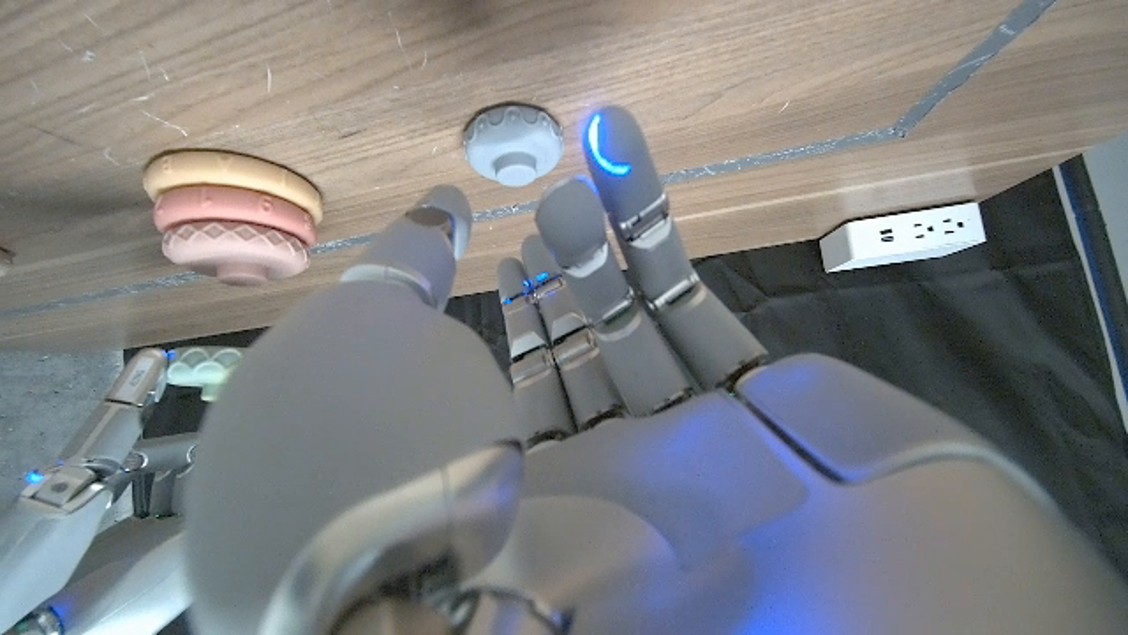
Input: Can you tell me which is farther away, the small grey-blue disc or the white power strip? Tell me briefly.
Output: I think the white power strip.
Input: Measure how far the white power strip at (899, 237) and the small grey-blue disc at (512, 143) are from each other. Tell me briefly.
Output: approx 19.1 inches
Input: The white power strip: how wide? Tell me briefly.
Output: It measures about 2.2 inches.
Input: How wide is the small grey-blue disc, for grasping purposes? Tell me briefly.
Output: The small grey-blue disc: about 2.3 inches.
